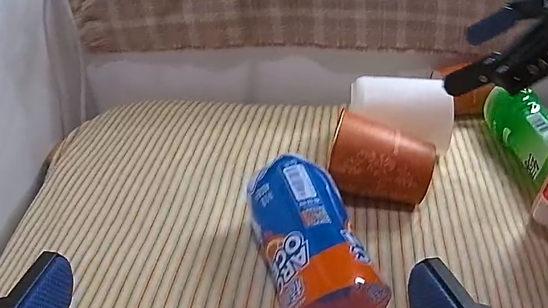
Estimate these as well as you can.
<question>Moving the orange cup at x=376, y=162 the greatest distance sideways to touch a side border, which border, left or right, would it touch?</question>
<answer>left</answer>
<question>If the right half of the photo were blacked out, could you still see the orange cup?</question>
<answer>no</answer>
